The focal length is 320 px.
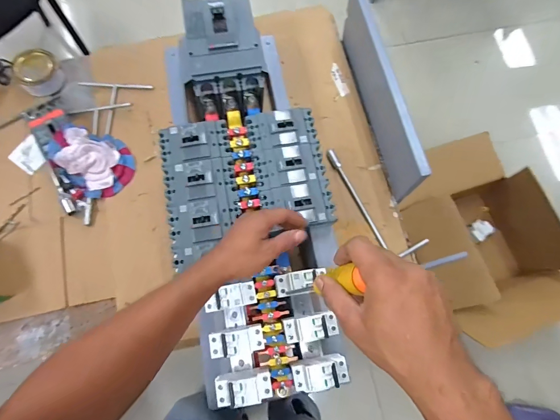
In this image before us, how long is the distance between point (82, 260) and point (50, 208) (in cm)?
13.7

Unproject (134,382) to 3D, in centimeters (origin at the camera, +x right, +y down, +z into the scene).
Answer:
(-15.7, 18.6, 33.2)

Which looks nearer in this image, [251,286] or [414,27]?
[251,286]

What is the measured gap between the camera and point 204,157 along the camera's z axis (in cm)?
57.1

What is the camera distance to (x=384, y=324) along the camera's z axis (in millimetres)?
257

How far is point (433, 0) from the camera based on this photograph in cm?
219.3

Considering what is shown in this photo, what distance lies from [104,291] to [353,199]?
22.94 inches

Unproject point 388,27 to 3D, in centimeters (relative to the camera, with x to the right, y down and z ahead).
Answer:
(61.8, -105.4, 196.1)

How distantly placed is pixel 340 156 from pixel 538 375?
122.6cm

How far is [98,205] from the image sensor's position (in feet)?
2.299

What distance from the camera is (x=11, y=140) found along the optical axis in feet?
2.421

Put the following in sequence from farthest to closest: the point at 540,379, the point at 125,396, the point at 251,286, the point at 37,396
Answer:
the point at 540,379 > the point at 251,286 > the point at 125,396 > the point at 37,396

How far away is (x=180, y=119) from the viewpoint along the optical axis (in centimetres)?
78.0

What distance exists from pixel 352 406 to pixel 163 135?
1.054m

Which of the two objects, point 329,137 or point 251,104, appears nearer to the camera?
point 251,104

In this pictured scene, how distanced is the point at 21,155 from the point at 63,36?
140.5 centimetres

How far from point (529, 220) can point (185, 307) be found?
140.6cm

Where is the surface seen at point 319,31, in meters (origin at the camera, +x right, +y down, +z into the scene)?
(0.099, -0.468, 0.875)

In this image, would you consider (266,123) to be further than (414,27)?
No

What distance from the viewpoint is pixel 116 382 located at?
313 mm

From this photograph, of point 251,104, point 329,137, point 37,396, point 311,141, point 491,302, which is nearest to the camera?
point 37,396

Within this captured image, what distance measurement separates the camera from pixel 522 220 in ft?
4.367

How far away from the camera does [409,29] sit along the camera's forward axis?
6.837ft
